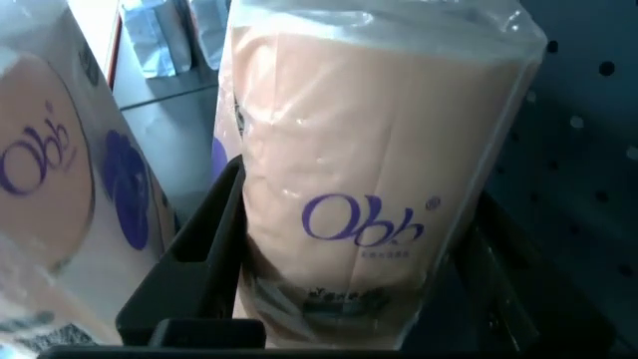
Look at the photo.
Q1. What distance separates the surface at <538, 154> from the camera? Use m. Leave out the unit.
A1. 0.173

Q2. Which is the closer of the two, the surface at <608, 259> or the surface at <621, 47>?
A2. surface at <621, 47>

Q3. Camera distance of the surface at <29, 195>? Use m. Leave out the unit.
A3. 0.128

Q4. Given the surface at <202, 114> and the surface at <198, 60>, return the one closer to the camera.
A4. surface at <202, 114>

